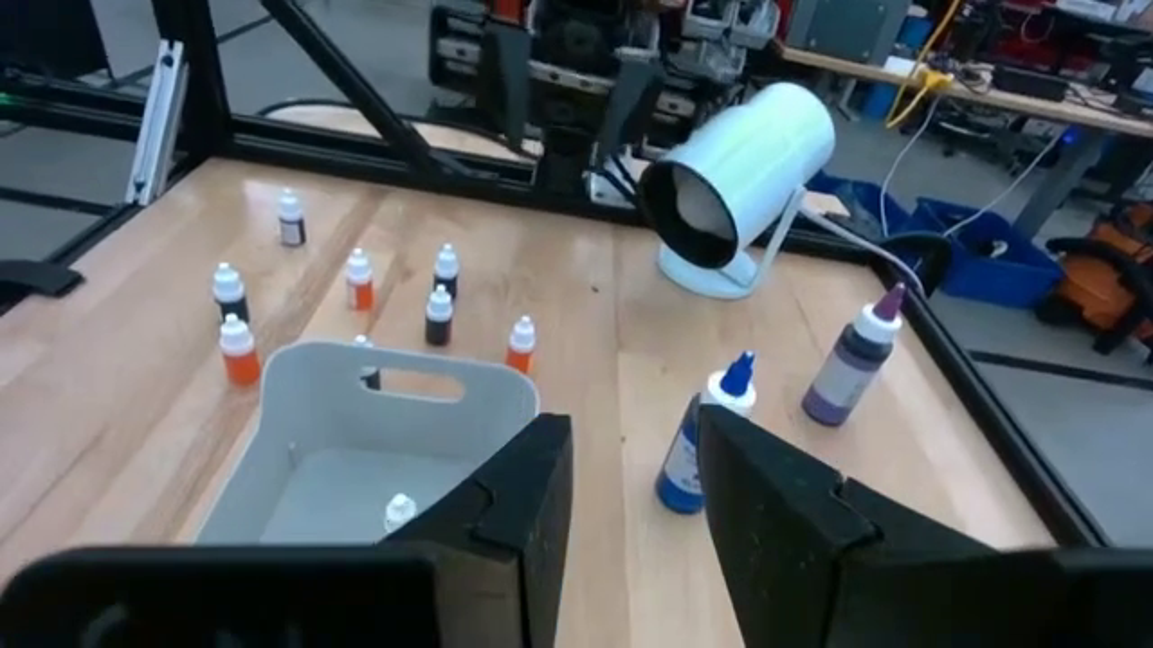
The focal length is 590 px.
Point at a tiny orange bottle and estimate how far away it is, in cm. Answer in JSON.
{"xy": [238, 344], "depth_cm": 35.6}
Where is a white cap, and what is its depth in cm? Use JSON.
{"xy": [523, 339], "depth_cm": 40.7}
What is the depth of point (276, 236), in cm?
50.0
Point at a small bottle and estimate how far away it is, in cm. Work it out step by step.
Position in the image: (862, 348)
Edges: (814, 420), (903, 286)
Size in pixels = sqrt((903 - 814)^2 + (420 - 286)^2) = 161 px
Physical size: about 11.5 cm
Distance = focal length * physical size / size in pixels = 590 * 11.5 / 161 = 42.1 cm
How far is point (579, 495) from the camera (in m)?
0.351
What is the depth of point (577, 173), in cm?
60.1
